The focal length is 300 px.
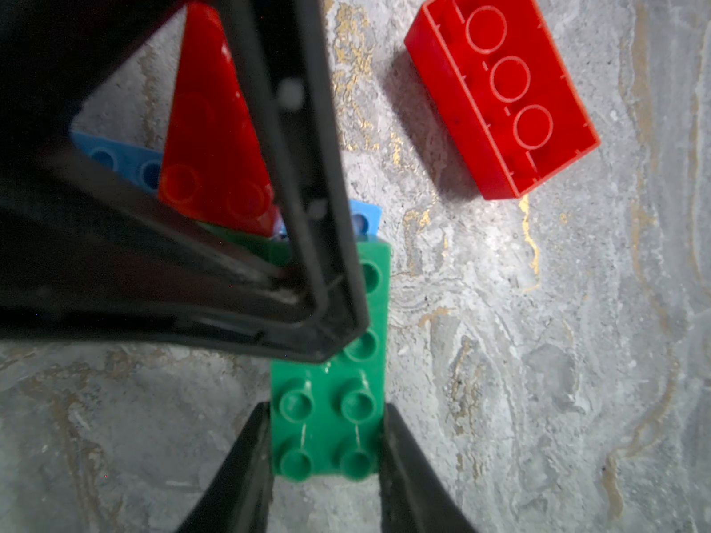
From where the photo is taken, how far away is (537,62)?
0.333 feet

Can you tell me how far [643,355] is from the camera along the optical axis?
0.146m

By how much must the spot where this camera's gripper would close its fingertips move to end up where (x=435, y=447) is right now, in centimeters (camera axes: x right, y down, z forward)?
(4.4, 2.9, 4.3)

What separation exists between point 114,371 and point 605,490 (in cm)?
22.6

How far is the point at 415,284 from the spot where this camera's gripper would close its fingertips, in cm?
5.9

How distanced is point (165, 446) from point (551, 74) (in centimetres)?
19.7

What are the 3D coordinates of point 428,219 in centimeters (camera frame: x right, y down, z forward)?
(2.8, -1.8, 12.3)

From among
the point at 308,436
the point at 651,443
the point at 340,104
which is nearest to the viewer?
the point at 308,436

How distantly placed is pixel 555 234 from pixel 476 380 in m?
0.066

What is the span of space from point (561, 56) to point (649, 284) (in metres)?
0.097

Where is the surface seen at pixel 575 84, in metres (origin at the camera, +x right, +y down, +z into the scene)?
(0.086, -0.067, 0.123)

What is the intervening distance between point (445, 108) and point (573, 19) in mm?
63

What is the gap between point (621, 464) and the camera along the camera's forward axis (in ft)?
0.505

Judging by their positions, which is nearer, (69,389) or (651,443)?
(69,389)

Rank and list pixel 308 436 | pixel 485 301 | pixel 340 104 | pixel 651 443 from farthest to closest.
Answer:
pixel 651 443, pixel 485 301, pixel 340 104, pixel 308 436

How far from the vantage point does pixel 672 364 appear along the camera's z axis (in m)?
0.149

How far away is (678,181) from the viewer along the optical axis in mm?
135

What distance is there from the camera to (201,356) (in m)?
0.119

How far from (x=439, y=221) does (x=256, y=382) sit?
0.098m

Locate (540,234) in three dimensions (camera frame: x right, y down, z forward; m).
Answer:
(0.075, -0.013, 0.130)

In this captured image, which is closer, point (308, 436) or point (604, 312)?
point (308, 436)

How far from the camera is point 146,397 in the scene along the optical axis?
11.9 cm

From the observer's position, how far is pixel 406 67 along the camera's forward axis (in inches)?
4.44

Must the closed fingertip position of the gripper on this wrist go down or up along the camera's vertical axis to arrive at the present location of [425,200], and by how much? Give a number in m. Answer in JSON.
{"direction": "up", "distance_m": 0.071}

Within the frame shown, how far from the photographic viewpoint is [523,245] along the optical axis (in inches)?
5.13

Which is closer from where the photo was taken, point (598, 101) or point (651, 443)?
point (598, 101)

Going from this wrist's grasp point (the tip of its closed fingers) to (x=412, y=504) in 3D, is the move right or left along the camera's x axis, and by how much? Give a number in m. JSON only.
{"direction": "right", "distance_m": 0.019}
